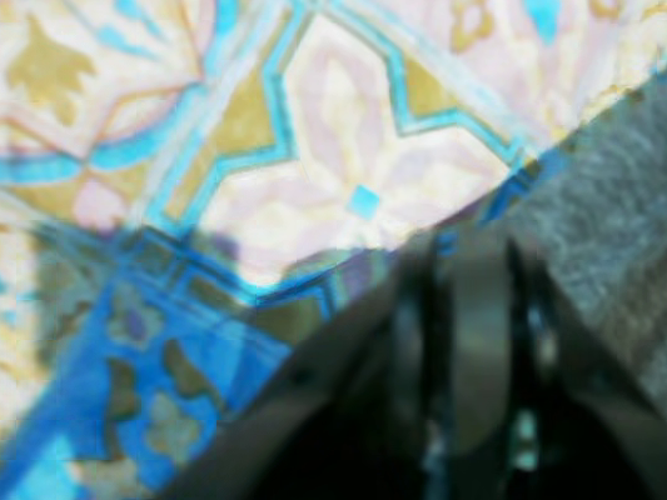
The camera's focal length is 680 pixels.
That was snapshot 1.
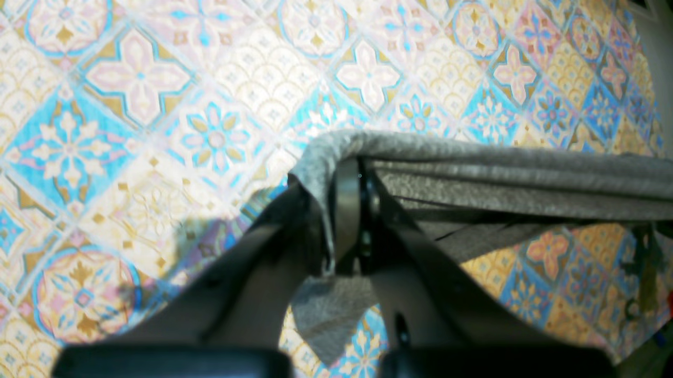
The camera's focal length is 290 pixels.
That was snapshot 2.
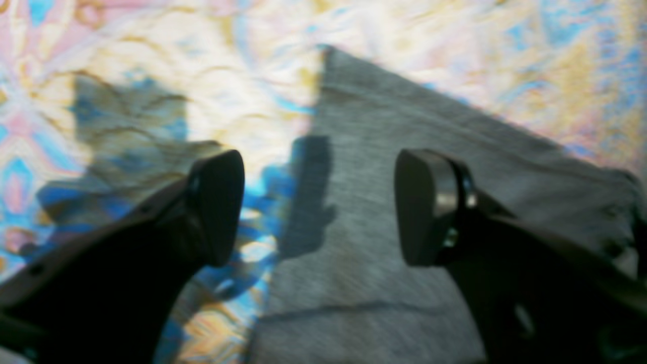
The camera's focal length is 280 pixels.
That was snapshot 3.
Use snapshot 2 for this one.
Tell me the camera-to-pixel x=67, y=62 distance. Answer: It's 26.0 centimetres away.
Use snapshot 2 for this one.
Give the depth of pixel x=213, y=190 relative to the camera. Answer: 28.6 centimetres or so.
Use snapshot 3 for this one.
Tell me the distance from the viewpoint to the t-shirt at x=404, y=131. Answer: It's 21.0 centimetres away.
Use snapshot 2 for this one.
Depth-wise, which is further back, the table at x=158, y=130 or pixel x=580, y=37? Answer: Pixel x=580, y=37 is the more distant one.
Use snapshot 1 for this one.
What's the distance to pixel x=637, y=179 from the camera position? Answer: Looks like 17.6 centimetres.
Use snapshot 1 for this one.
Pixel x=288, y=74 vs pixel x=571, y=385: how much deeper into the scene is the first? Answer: About 10.2 centimetres further away.
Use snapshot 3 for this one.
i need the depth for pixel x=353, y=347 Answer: 24.0 centimetres or so.
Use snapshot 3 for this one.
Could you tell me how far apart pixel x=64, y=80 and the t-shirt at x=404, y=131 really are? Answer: My estimate is 19.7 centimetres.
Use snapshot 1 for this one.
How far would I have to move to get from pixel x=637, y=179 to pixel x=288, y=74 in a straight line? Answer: I'd say 9.6 centimetres.
